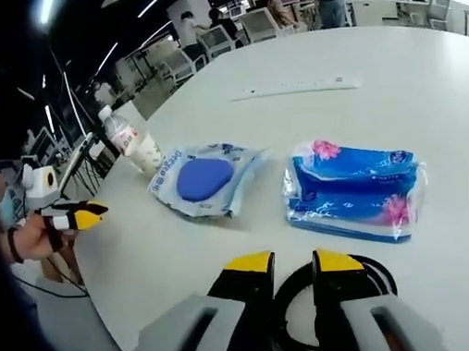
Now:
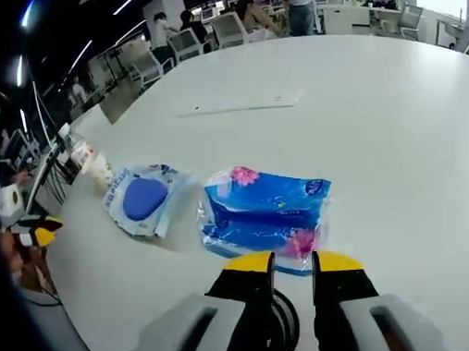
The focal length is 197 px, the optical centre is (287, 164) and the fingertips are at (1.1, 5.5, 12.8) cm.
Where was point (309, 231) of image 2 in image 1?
[401, 198]
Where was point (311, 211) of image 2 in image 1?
[408, 174]
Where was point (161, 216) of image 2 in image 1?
[235, 192]
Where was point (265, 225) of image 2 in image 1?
[358, 195]
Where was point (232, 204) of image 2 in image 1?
[323, 173]
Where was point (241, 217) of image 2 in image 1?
[333, 187]
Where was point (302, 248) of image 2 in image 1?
[396, 215]
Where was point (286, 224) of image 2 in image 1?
[380, 192]
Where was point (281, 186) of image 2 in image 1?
[366, 158]
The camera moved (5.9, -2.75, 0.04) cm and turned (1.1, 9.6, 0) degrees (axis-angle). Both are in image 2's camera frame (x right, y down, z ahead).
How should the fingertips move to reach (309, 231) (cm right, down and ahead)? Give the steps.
Match in image 1: (401, 198)
Lens distortion: too large to triangulate
Estimated depth: about 17.4 cm
Right of the camera: about 2.1 cm
Down from the camera: about 6.2 cm
From the fingertips = (right, down, depth) - fingertips = (2.1, 6.2, 17.4) - (1.1, 5.5, 12.8) = (1.0, 0.7, 4.6) cm
Between the fingers? no
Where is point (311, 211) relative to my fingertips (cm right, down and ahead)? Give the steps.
Match in image 1: (408, 174)
Lens distortion: too large to triangulate
Estimated depth: about 16.7 cm
Right of the camera = (x - centre x) * depth / focal length = (311 - 287) * 16.7 / 197 = 2.0 cm
Down from the camera = (y - centre y) * depth / focal length = (211 - 164) * 16.7 / 197 = 4.0 cm
From the fingertips = (right, down, depth) - fingertips = (2.0, 4.0, 16.7) - (1.1, 5.5, 12.8) = (0.9, -1.5, 3.9) cm
Between the fingers? no
